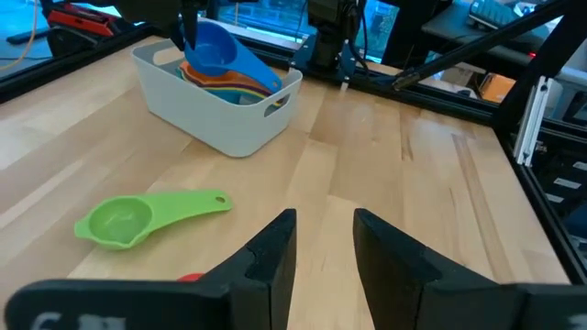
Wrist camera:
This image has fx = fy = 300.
[request] From the camera's view, which way should the gripper move to get away from the green cup @ [138, 218]: left or right?
[reply] Right.
[request] Coming at the blue cup @ [215, 50] from the side nearest the gripper: is that from the right or left in the image?
[reply] Right.
[request] Do you disagree or agree: the gripper isn't to the right of the green cup @ [138, 218] in the wrist camera image.
[reply] Disagree.
